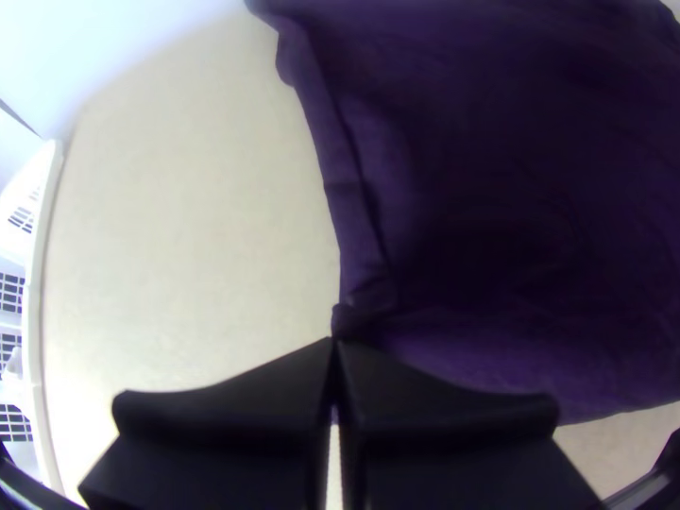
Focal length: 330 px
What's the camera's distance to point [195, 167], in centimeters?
About 23.3 cm
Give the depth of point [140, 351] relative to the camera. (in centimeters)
About 19.7 cm
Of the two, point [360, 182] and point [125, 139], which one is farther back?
Point [125, 139]
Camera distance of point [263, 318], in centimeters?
About 18.7 cm
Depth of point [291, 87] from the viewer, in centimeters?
About 23.8 cm
